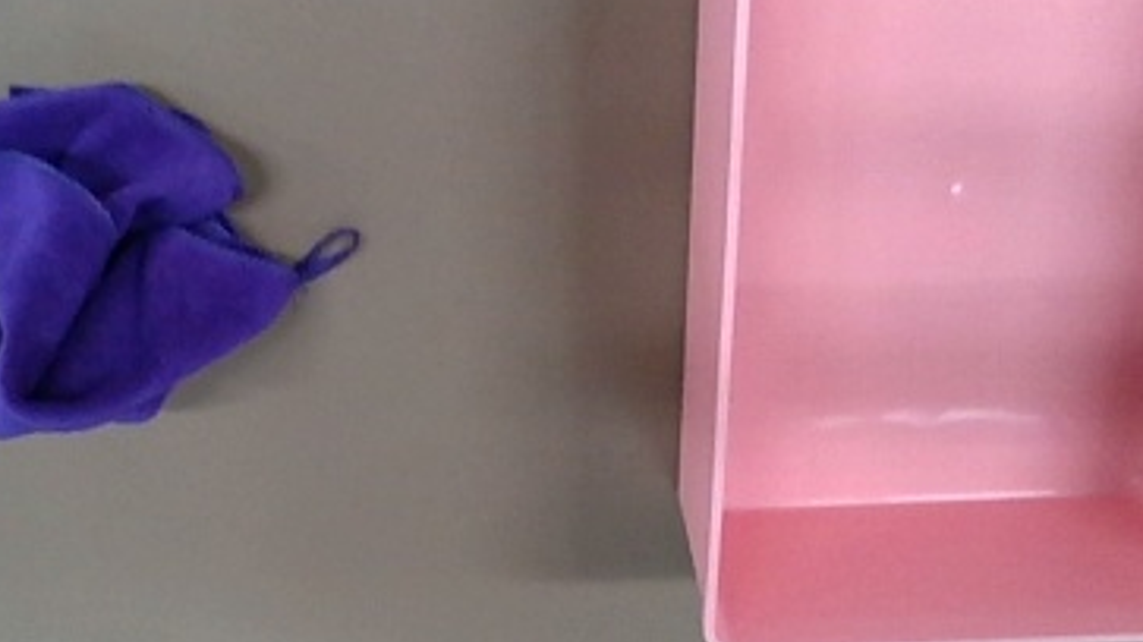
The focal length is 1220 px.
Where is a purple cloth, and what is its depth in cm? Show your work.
Pixel: (121, 275)
Endpoints: (127, 87), (175, 382)
Size in pixels = √((175 - 127)² + (382 - 87)²) = 299 px
Real size ≈ 12.0 cm
Distance = focal length × real size / size in pixels = 1220 × 12.0 / 299 = 49.0 cm
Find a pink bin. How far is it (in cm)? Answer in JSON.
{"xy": [1059, 133], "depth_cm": 50.8}
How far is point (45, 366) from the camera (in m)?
0.457
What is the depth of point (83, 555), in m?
0.581
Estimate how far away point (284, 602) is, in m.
0.591
